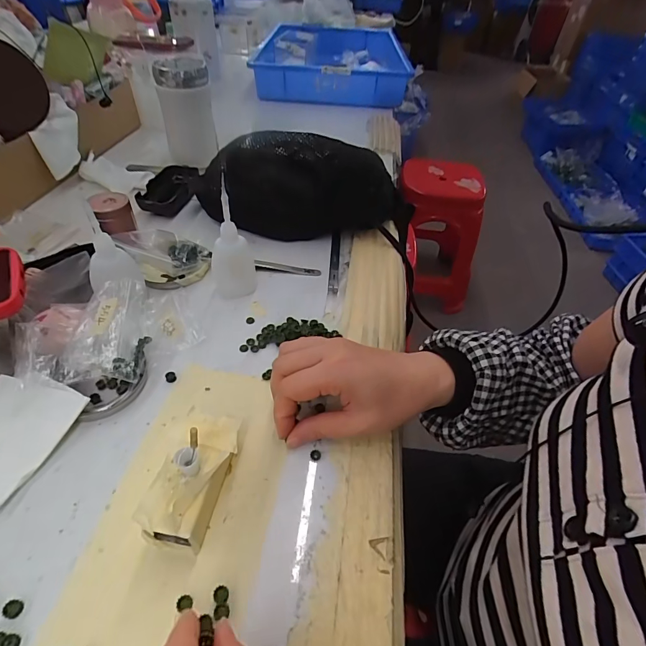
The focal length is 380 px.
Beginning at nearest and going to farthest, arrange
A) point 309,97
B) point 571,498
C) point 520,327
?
point 571,498 < point 309,97 < point 520,327

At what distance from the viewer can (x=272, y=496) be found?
272mm

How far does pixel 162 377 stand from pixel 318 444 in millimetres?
147

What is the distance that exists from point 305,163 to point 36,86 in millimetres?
355

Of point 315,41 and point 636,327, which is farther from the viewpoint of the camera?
point 315,41

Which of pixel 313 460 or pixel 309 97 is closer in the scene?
pixel 313 460

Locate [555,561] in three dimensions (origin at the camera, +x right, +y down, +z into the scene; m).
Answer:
(0.123, 0.126, 0.201)

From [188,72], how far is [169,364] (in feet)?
1.458

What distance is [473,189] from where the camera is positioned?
1.354 metres

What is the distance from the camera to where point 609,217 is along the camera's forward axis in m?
2.038

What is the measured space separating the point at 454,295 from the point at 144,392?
1.401 meters

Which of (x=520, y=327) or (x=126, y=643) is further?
(x=520, y=327)

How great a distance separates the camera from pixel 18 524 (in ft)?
0.813

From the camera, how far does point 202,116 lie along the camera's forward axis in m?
0.560

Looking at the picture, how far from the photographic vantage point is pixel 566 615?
0.596 feet

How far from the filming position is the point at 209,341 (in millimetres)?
360

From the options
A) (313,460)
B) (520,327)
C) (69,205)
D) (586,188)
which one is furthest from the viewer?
(586,188)

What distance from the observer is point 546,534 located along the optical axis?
215 millimetres

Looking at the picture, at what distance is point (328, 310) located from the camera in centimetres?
40.5

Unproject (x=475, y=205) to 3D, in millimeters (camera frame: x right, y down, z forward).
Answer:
(524, -402, 1312)

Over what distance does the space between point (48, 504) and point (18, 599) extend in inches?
2.08

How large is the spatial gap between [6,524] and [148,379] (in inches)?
5.05

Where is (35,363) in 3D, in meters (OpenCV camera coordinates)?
(-0.227, 0.032, 0.302)
